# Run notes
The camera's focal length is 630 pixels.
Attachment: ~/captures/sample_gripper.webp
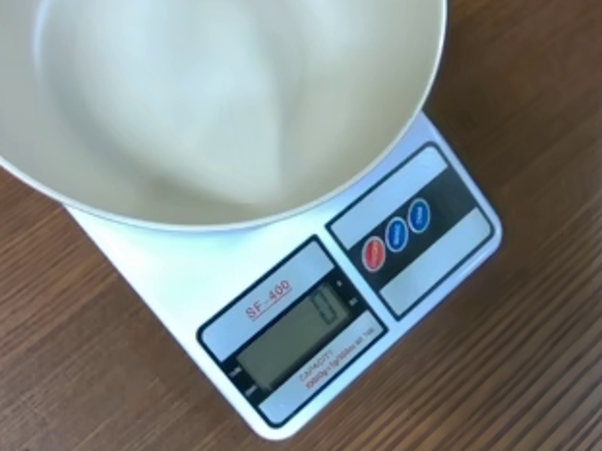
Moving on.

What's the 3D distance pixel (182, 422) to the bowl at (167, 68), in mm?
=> 149
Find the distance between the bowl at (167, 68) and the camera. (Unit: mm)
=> 262
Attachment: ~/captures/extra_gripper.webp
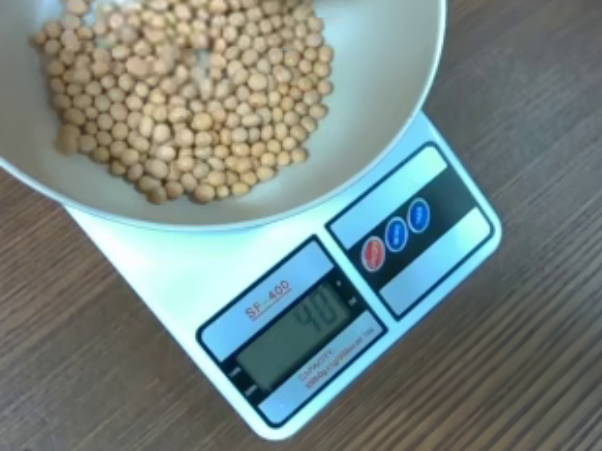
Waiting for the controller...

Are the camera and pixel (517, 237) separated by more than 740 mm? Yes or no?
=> no
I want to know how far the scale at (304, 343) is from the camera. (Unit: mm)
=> 271
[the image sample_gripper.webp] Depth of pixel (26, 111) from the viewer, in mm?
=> 231
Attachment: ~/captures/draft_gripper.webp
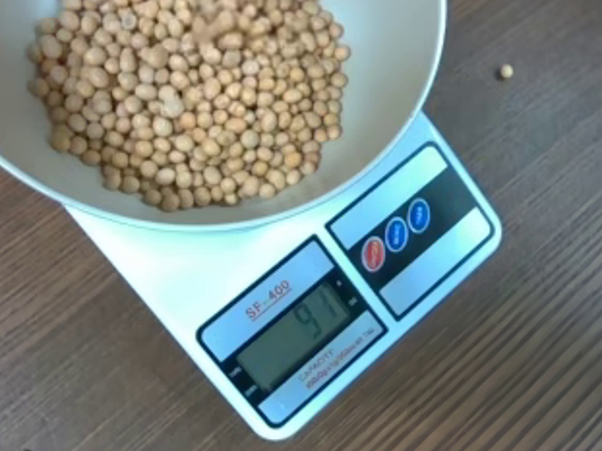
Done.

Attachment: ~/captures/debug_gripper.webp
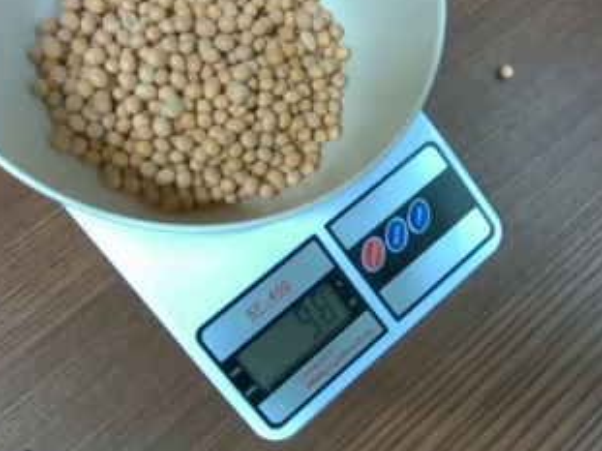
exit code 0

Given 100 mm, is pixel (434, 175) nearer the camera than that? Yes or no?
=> no
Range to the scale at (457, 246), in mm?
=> 292
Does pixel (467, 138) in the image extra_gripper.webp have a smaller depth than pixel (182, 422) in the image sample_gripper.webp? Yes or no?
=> no
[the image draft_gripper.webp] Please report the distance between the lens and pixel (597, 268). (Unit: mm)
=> 318
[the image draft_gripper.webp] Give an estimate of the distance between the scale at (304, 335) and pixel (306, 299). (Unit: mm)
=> 16
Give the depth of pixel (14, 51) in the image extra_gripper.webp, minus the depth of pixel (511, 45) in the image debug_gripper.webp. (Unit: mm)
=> -97
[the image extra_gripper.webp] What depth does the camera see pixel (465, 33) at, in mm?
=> 332
